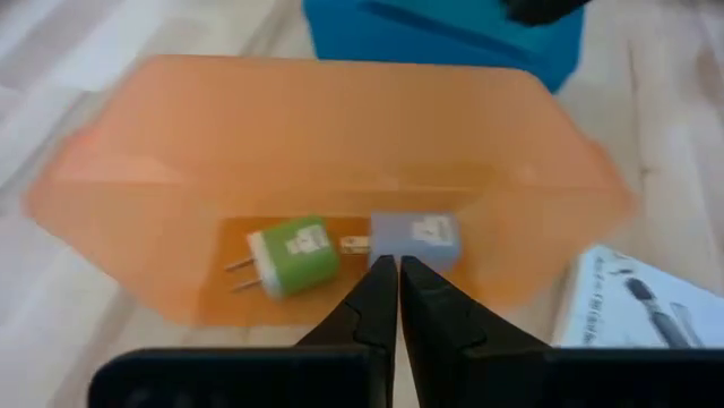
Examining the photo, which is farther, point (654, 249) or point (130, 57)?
point (130, 57)

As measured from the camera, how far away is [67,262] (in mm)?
208

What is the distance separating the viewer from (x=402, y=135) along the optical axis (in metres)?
0.131

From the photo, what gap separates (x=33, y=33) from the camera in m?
0.291

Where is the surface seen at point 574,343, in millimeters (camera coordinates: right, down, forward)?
(114, 74, 198)

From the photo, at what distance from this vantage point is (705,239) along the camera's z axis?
251mm

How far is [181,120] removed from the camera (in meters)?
0.131

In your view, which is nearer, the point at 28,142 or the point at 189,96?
the point at 189,96

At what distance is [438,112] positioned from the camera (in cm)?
13.9

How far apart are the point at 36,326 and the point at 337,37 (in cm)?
24.9

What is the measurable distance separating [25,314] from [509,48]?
360 mm

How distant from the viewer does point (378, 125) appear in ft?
0.437

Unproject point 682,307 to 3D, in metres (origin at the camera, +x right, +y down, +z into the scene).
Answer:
(0.185, 0.058, 0.211)

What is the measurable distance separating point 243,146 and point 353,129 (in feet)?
0.126

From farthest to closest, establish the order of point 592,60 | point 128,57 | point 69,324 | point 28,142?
point 592,60
point 128,57
point 28,142
point 69,324

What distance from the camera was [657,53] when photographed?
34.7 centimetres

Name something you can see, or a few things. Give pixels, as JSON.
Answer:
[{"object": "green plug cube", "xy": [292, 255]}, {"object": "grey-blue plug cube", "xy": [415, 238]}]

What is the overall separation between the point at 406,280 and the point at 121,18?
357 mm
